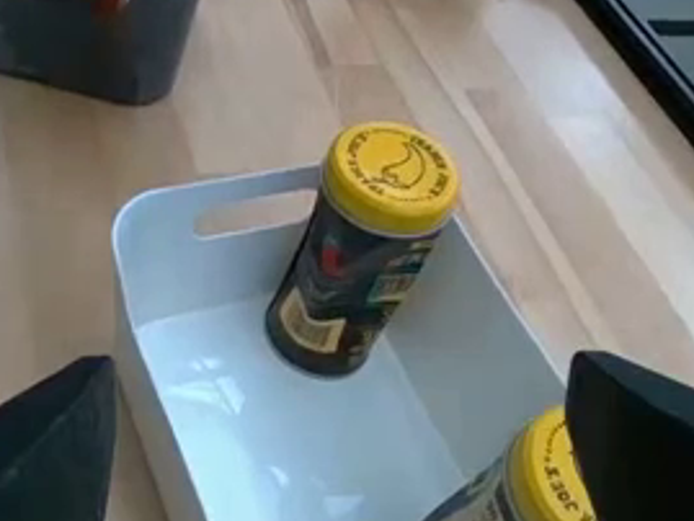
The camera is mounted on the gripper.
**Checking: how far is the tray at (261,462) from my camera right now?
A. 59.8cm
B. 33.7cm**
B

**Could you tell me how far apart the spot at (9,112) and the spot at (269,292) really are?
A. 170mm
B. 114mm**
A

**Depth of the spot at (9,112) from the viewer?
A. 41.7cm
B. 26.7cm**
A

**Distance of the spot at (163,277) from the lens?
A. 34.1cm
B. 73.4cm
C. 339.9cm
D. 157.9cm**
A

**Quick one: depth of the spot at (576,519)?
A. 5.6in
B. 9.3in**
B

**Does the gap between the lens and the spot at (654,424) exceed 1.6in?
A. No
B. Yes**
B

